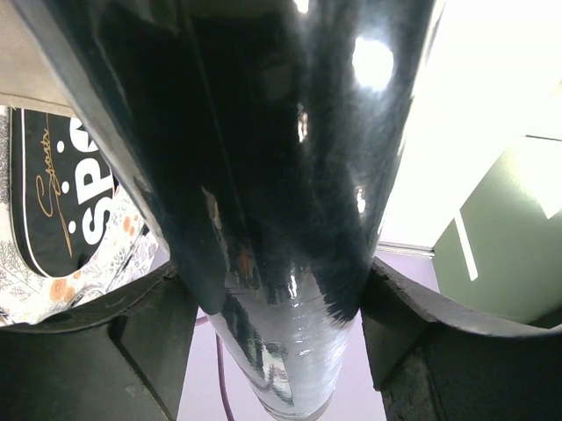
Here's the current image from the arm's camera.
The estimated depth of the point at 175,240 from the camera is 8.4 centimetres.
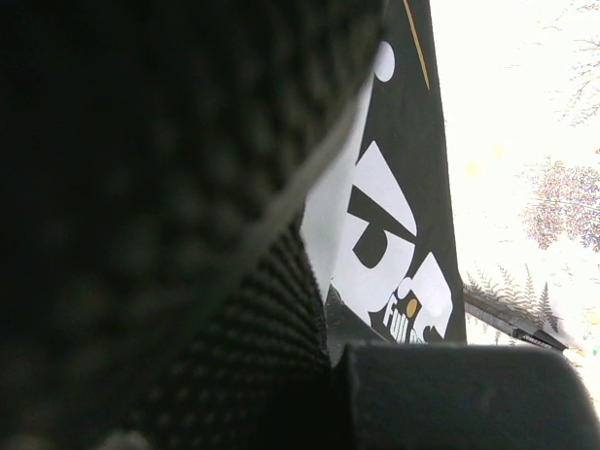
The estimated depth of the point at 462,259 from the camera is 47.3 centimetres.
